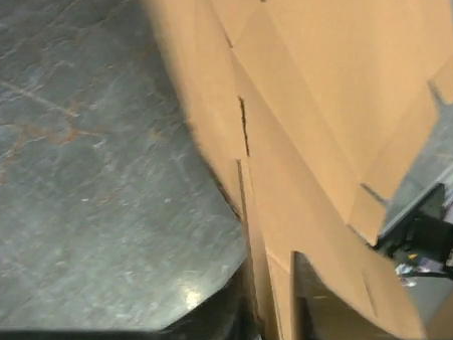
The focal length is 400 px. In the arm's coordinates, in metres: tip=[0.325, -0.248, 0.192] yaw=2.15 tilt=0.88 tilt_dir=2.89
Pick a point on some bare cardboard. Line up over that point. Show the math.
Bare cardboard: at (309, 68)
Where the gripper would land: (107, 172)
Offset right in the picture ≈ 0.201 m
Offset up in the picture ≈ 0.068 m
Picture right, in the arm's axes = (cos(yaw), sin(yaw)) = (cos(2.15), sin(2.15)) = (-0.547, 0.837)
Picture up, in the arm's axes = (-sin(yaw), cos(yaw)) = (-0.837, -0.547)
Move = offset right · picture right + offset up · picture up = 0.201 · (-0.547, 0.837) + 0.068 · (-0.837, -0.547) = (-0.167, 0.131) m
Goal = tip + move = (0.325, -0.248) + (-0.167, 0.131) = (0.158, -0.117) m
Distance to move = √((-0.167)² + 0.131²) = 0.212 m
Lined up already (within 0.02 m)? 0.212 ≥ 0.02, so no
